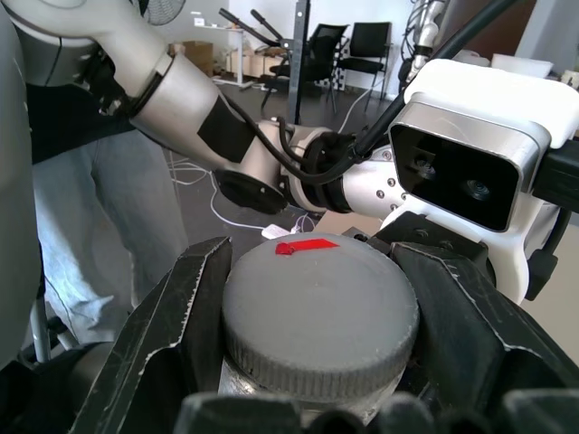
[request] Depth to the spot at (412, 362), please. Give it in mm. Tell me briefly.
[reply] Approximately 83 millimeters.
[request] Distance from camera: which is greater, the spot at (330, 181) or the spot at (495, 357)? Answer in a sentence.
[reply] The spot at (330, 181) sits farther back.
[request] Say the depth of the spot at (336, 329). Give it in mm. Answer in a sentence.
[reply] Its depth is about 76 millimeters.
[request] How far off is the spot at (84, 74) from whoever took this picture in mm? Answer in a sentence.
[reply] I'd estimate 236 millimeters.
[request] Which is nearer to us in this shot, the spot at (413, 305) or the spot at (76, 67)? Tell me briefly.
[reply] Looks like the spot at (413, 305).
